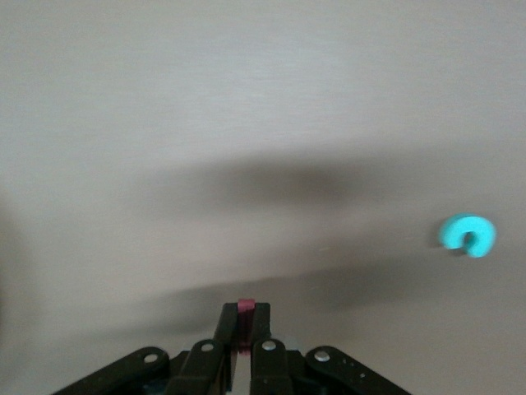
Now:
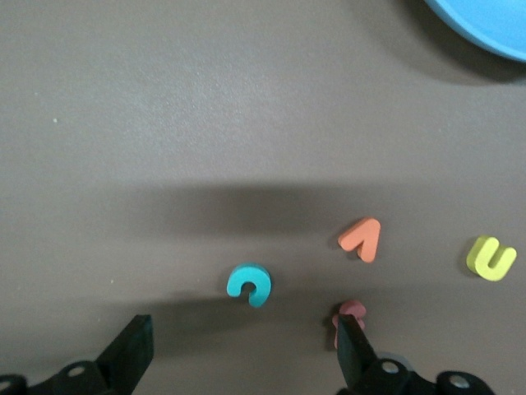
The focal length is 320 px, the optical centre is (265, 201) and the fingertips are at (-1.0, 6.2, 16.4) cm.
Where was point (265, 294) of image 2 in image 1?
[491, 241]
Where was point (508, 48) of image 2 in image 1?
out of view
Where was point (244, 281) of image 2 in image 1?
[466, 232]
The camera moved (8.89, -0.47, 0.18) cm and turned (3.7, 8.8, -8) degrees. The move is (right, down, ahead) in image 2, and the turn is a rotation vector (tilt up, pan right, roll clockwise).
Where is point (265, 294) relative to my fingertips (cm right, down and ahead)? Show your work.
Match in image 1: (491, 241)
Lens distortion: small
Without the rotation = (491, 241) rotated by (-3.7, -8.8, 8) degrees = (418, 283)
Shift in x = 418 - 265 = 153 px
Pixels from centre = 418 - 265 = 153 px
Depth = (focal length * move right - pixels from centre * move ahead) / shift = (320 * 8.89 - 153 * 0.18) / 153 = (2844.8 - 27.54) / 153 = 2817.26 / 153 = 18.4 cm
Right of the camera = (x - centre x) * depth / focal length = (265 - 265) * 18.4 / 320 = 0.0 cm
Down from the camera = (y - centre y) * depth / focal length = (294 - 201) * 18.4 / 320 = 5.3 cm
Offset = (right, down, depth) - fingertips = (0.0, 5.3, 18.4) - (-1.0, 6.2, 16.4) = (1.0, -0.9, 2.0) cm
Between the fingers? no
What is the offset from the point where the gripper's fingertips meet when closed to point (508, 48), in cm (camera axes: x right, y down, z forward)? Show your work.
Match in image 1: out of view, so can't triangulate
Estimated depth ≈ 16.5 cm
Right of the camera ≈ 12.7 cm
Down from the camera ≈ -8.0 cm
Offset = (right, down, depth) - fingertips = (12.7, -8.0, 16.5) - (-1.0, 6.2, 16.4) = (13.7, -14.2, 0.1) cm
Between the fingers? no
